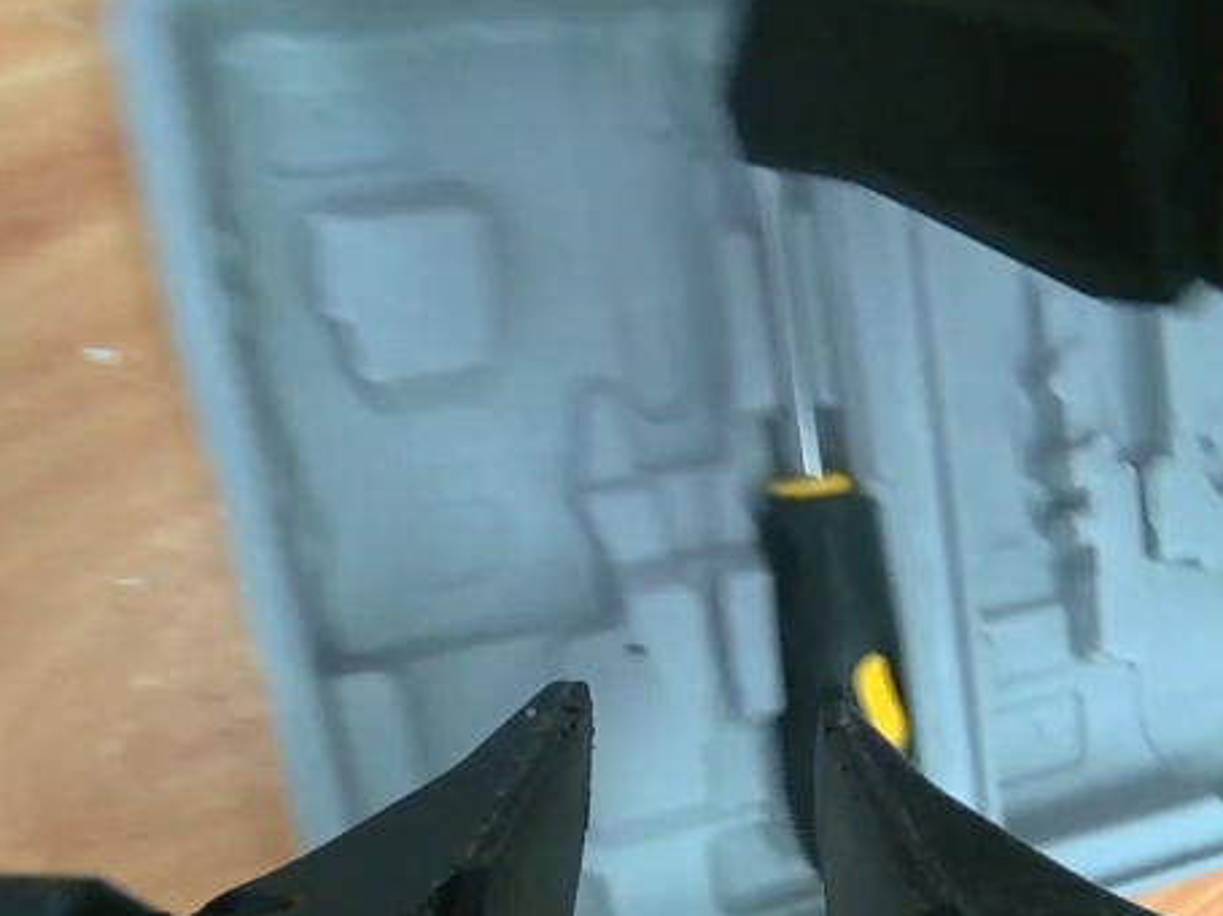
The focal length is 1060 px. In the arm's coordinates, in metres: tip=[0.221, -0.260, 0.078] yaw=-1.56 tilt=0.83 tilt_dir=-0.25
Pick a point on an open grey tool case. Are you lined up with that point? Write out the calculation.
Open grey tool case: pixel (448, 497)
Going straight down, the gripper lands at: (623, 659)
Offset right in the image ≈ -0.033 m
Offset up in the image ≈ 0.030 m
Image right, in the arm's axes = (cos(yaw), sin(yaw)) = (cos(-1.56), sin(-1.56)) = (0.011, -1.000)
Image up, in the arm's axes = (-sin(yaw), cos(yaw)) = (1.000, 0.011)
Move = offset right × image right + offset up × image up = -0.033 × (0.011, -1.000) + 0.030 × (1.000, 0.011) = (0.030, 0.033) m
New position = tip + move = (0.221, -0.260) + (0.030, 0.033) = (0.251, -0.227) m
Distance to move = √(0.030² + 0.033²) = 0.045 m
Lined up (within 0.02 m)? 0.045 ≥ 0.02, so no
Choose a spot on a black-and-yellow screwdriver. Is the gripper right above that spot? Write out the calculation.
Black-and-yellow screwdriver: pixel (836, 607)
Going straight down, the gripper lands at: (623, 659)
Offset right in the image ≈ 0.039 m
Offset up in the image ≈ 0.011 m
Image right, in the arm's axes = (cos(yaw), sin(yaw)) = (cos(-1.56), sin(-1.56)) = (0.011, -1.000)
Image up, in the arm's axes = (-sin(yaw), cos(yaw)) = (1.000, 0.011)
Move = offset right × image right + offset up × image up = 0.039 × (0.011, -1.000) + 0.011 × (1.000, 0.011) = (0.011, -0.039) m
New position = tip + move = (0.221, -0.260) + (0.011, -0.039) = (0.232, -0.299) m
Distance to move = √(0.011² + (-0.039)²) = 0.041 m
Lined up (within 0.02 m)? 0.041 ≥ 0.02, so no
